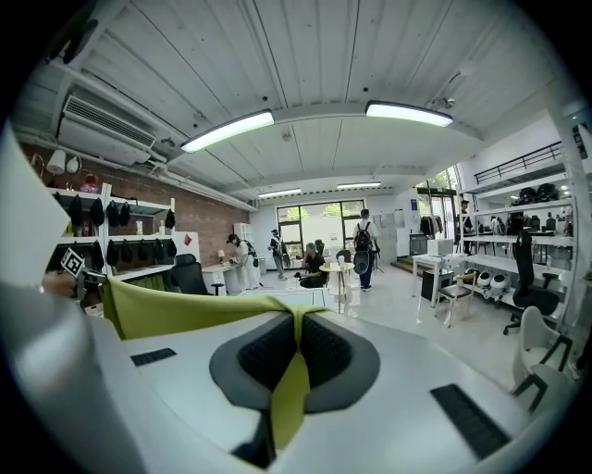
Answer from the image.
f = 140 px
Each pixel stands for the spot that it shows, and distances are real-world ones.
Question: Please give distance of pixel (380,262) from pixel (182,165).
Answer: Around 8.65 m.

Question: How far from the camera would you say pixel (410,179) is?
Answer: Around 5.07 m.

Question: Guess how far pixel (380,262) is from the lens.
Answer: Around 6.46 m.

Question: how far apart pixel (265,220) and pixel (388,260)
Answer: Around 6.48 m.

